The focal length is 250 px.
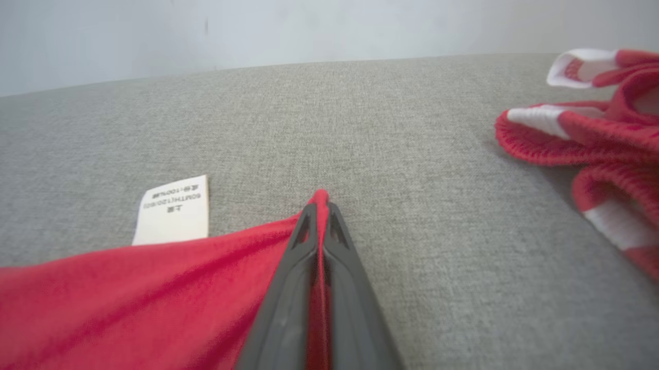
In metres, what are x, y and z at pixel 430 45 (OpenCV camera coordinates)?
(0.141, -0.222, 0.342)

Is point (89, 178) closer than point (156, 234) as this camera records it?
No

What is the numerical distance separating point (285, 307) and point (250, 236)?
0.041 m

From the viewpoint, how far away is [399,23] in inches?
12.75

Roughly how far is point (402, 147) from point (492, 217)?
0.160ft

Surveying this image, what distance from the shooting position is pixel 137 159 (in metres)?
0.127

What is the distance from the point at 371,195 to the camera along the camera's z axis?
101 mm

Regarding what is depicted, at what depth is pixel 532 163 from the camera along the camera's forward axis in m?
0.107

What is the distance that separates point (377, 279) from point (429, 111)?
0.335 feet

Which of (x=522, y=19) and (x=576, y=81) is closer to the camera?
(x=576, y=81)

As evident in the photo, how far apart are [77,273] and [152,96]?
0.142 meters

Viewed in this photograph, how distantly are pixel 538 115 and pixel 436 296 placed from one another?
7.6 centimetres

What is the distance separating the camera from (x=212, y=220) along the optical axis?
0.326 ft

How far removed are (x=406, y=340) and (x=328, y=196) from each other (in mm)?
57

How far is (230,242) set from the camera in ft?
0.318

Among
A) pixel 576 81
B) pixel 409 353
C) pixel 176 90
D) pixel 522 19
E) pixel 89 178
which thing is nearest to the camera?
pixel 409 353

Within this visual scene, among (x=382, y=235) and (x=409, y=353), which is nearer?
(x=409, y=353)

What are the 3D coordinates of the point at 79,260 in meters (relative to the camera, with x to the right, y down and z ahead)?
(-0.098, 0.022, 0.095)

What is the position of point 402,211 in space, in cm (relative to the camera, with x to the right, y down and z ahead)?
(2.8, 0.2, 9.6)

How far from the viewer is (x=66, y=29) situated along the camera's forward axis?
1.081 ft

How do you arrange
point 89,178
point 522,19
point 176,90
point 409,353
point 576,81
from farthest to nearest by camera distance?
point 522,19
point 176,90
point 89,178
point 576,81
point 409,353

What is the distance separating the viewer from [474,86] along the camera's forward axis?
154 mm

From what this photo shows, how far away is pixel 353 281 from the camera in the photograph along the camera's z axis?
0.068 meters
